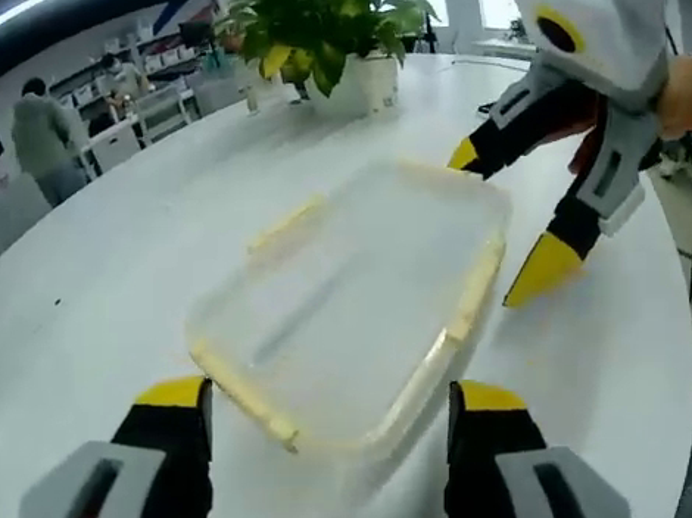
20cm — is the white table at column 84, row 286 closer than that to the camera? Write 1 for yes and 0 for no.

0

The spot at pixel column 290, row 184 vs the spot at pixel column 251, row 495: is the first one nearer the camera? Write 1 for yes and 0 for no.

0

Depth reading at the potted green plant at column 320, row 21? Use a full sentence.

The z-distance from the camera to the potted green plant at column 320, row 21 is 38.8cm.

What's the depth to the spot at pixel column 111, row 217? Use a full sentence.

Looking through the camera, the spot at pixel column 111, row 217 is about 42.5cm away.

